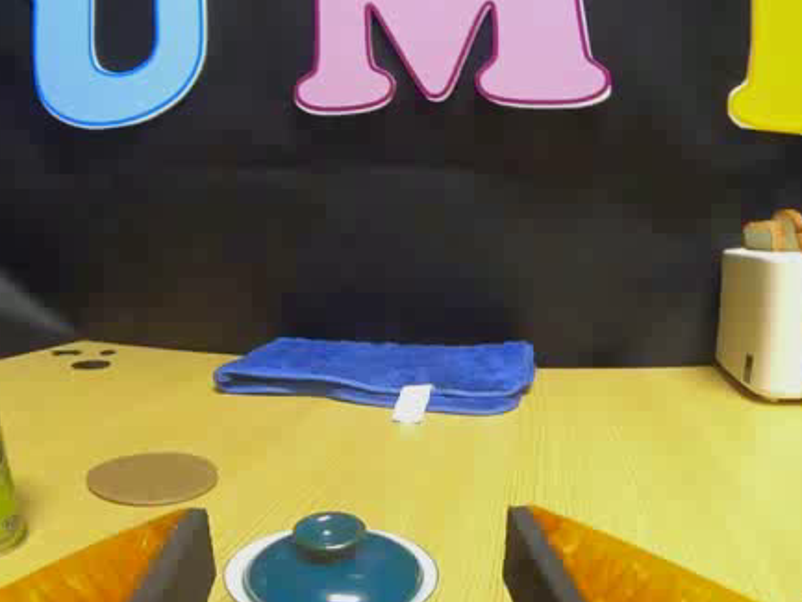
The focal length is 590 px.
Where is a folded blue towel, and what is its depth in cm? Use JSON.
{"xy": [375, 373], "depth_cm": 66.3}
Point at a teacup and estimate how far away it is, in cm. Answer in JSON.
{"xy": [332, 597], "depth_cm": 17.4}
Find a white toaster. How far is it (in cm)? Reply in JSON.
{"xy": [793, 323], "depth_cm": 45.8}
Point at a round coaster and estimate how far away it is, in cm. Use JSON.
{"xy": [152, 478], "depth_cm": 38.8}
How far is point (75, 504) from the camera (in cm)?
33.2
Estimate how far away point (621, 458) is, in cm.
41.2
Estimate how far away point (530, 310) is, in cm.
72.2
